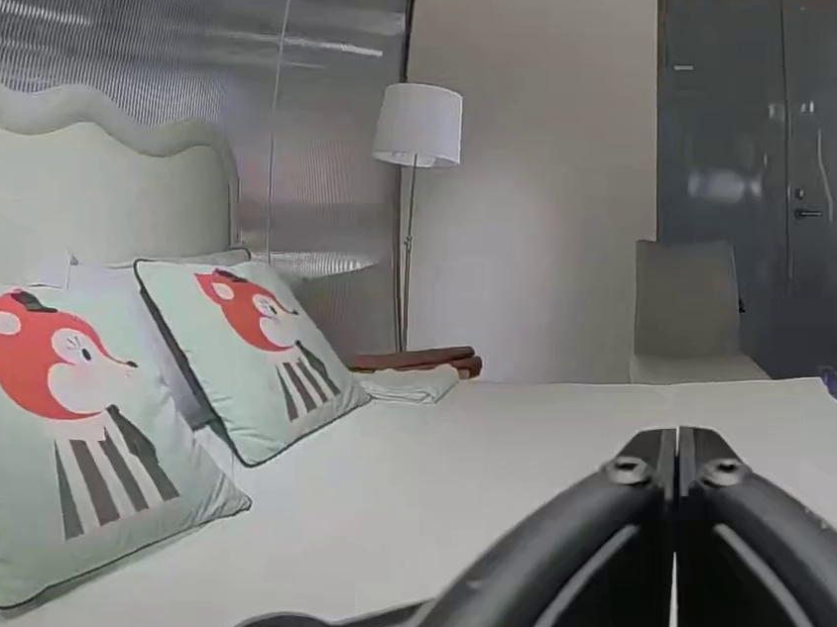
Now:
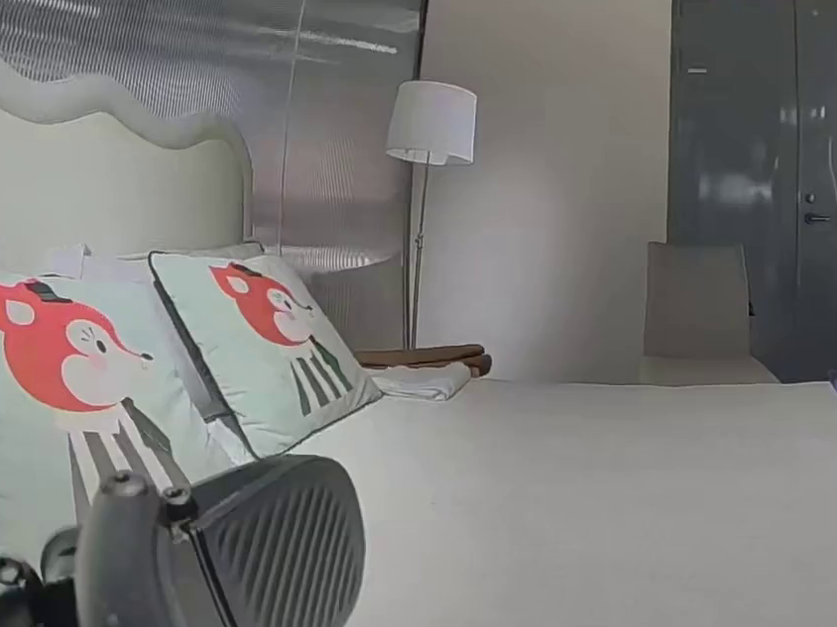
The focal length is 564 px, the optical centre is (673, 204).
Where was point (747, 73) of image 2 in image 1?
[734, 69]
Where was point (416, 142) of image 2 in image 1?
[402, 144]
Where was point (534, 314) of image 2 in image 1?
[523, 314]
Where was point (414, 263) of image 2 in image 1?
[403, 266]
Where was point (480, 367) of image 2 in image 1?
[470, 369]
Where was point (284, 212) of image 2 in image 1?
[271, 217]
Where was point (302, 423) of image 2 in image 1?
[289, 428]
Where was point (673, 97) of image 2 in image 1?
[661, 95]
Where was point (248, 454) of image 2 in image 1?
[235, 459]
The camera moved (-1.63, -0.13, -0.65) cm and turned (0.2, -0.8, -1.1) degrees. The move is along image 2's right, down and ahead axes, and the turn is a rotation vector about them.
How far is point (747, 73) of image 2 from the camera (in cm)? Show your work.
In image 1: (734, 69)
Lens distortion: small
Without the rotation = (734, 69) rotated by (-0.2, 0.8, 1.1) degrees = (744, 72)
Disparity in x = 744 - 747 = -3 px, too small to triangulate
Depth ~ 304.8 cm
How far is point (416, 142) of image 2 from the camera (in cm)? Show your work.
In image 1: (402, 144)
Lens distortion: too large to triangulate
Depth ~ 208.0 cm
